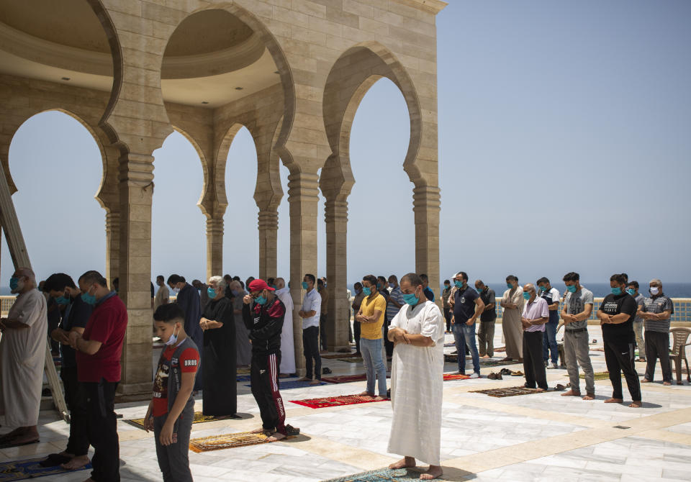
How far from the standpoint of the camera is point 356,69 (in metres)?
15.3

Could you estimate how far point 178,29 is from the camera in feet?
47.7

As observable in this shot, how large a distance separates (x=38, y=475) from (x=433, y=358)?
11.5 feet

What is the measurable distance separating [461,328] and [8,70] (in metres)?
12.4

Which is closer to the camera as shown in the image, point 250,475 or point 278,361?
point 250,475

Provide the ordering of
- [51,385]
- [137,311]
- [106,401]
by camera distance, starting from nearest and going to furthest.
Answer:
[106,401], [51,385], [137,311]

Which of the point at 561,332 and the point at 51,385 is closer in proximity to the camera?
the point at 51,385

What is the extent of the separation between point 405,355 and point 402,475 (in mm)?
1002

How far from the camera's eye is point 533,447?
6375 millimetres

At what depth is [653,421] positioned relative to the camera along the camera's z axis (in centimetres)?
752

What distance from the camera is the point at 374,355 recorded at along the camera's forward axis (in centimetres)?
890

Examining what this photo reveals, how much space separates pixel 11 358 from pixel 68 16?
9597 millimetres

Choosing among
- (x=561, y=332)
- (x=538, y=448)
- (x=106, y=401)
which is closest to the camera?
(x=106, y=401)

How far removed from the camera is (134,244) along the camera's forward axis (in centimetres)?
937

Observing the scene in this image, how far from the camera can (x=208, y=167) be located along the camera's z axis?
19438 millimetres

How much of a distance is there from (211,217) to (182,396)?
15.9 metres

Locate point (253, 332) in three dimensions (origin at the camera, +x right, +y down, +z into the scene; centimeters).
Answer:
(-99, 99, 687)

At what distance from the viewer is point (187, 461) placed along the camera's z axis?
4.14 metres

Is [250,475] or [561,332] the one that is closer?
[250,475]

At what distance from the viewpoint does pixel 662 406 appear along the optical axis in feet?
27.7

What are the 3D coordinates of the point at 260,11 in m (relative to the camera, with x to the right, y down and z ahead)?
(-1.44, -3.87, 10.80)

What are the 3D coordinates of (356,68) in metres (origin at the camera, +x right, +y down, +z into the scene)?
(0.27, -4.12, 15.27)

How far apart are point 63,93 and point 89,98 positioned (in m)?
0.68
